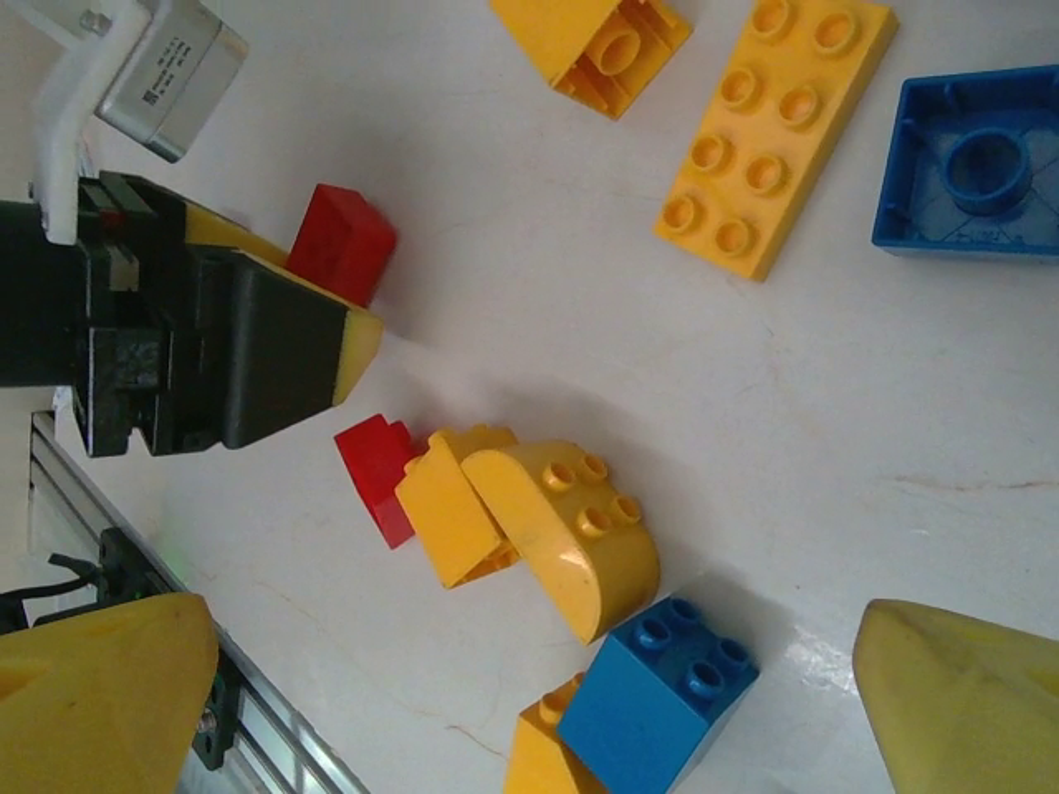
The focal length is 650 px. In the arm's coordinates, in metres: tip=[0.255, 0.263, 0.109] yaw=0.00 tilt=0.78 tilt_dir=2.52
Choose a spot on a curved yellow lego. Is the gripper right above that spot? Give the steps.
Curved yellow lego: pixel (561, 521)
Where the gripper would land: (769, 514)
Offset right in the picture ~ -0.044 m
Offset up in the picture ~ -0.003 m
Picture right, in the arm's axes = (cos(yaw), sin(yaw)) = (cos(0.00), sin(0.00)) = (1.000, 0.000)
Picture up, in the arm's axes = (-sin(yaw), cos(yaw)) = (0.000, 1.000)
Move = offset right * picture right + offset up * picture up = -0.044 * (1.000, 0.000) + (-0.003) * (0.000, 1.000) = (-0.044, -0.003) m
Goal = tip + move = (0.255, 0.263) + (-0.044, -0.003) = (0.211, 0.260) m
Length of the move = sqrt((-0.044)**2 + (-0.003)**2) = 0.044 m
Lined up (within 0.02 m)? 0.044 >= 0.02, so no
